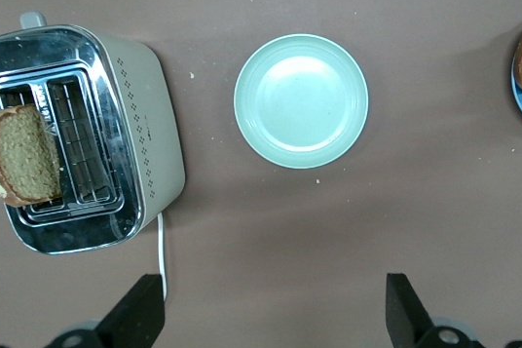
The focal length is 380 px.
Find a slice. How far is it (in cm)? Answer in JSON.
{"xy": [20, 151], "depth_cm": 39.0}
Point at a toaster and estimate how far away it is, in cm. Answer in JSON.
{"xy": [96, 86], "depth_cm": 39.8}
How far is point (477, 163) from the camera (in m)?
0.597
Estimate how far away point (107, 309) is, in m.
0.631
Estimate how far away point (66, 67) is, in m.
0.393
